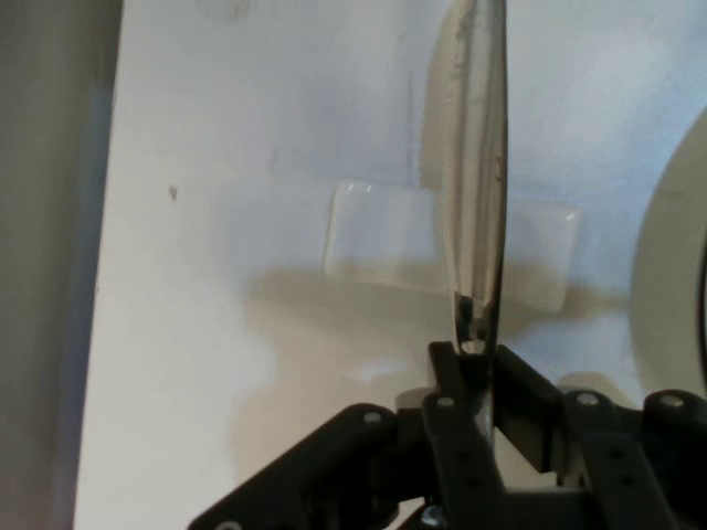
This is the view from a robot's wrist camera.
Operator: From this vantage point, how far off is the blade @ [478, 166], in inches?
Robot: 6.7 in
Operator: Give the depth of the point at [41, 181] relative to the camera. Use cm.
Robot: 25.6 cm
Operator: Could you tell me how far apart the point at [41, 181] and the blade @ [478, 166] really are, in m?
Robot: 0.173 m
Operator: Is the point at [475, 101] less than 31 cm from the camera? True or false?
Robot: True
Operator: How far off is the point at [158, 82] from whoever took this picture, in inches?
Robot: 9.5 in
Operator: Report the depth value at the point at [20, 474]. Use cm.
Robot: 26.9 cm
